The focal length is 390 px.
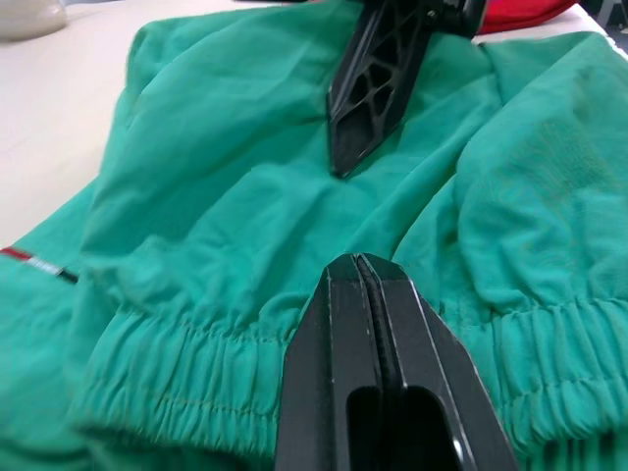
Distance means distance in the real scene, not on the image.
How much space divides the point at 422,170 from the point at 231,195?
5.9 centimetres

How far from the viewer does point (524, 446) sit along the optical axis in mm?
70

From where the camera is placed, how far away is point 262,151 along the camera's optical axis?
0.129 metres

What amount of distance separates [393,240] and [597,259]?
4.7 centimetres

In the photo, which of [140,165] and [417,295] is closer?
[417,295]

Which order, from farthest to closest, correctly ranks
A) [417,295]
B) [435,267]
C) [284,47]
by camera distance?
[284,47] → [435,267] → [417,295]

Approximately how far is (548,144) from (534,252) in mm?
36

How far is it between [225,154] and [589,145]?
109 millimetres

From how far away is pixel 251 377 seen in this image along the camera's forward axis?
0.259 feet

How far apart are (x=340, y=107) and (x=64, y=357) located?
0.350ft

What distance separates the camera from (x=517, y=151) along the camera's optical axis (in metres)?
0.106

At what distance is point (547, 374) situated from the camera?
2.91 inches

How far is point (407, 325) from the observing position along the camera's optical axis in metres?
0.065

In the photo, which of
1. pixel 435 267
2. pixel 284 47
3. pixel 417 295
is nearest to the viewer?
pixel 417 295

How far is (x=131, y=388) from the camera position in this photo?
0.075 meters

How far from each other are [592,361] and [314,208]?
76 mm

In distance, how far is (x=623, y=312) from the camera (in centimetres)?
7.7

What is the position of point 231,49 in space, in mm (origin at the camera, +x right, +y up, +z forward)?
(-29, 65, 135)

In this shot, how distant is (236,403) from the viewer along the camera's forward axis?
3.01 inches

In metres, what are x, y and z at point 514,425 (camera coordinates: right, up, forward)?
(0.038, -0.036, 0.072)

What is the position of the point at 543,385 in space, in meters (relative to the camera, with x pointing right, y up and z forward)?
(0.045, -0.029, 0.074)

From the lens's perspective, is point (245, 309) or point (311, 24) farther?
point (311, 24)

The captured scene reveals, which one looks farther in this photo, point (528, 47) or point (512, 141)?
point (528, 47)
